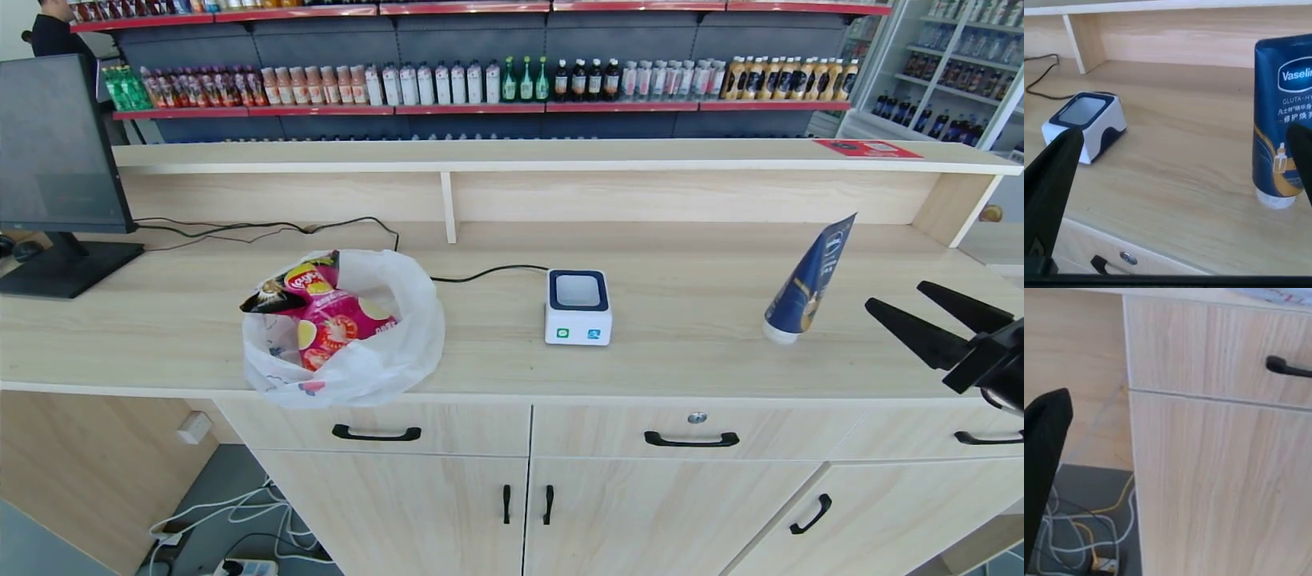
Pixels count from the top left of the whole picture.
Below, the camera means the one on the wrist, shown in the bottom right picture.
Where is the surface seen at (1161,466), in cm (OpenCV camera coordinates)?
(-0.5, 5.1, 64.6)

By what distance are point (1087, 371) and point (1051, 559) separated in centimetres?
55.7

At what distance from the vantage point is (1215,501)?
0.689m

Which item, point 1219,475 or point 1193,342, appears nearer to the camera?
point 1193,342

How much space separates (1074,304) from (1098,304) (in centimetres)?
6.0

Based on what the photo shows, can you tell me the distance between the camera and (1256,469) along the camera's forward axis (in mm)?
613

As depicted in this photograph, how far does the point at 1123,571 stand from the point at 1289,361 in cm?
94.7

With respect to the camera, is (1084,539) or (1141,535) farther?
(1084,539)

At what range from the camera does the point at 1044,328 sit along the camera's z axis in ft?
3.603

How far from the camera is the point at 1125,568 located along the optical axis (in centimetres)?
125.2

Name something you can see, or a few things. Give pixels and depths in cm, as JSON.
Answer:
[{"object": "cabinet fronts", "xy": [1259, 516], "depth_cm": 70.0}]

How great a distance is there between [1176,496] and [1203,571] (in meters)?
0.257

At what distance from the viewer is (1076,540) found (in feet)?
4.308

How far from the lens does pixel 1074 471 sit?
4.804 ft

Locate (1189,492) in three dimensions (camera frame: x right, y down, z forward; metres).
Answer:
(0.037, 0.095, 0.682)

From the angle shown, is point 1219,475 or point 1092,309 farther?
point 1092,309

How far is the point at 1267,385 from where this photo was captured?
502 mm

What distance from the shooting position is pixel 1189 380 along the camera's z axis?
517 mm
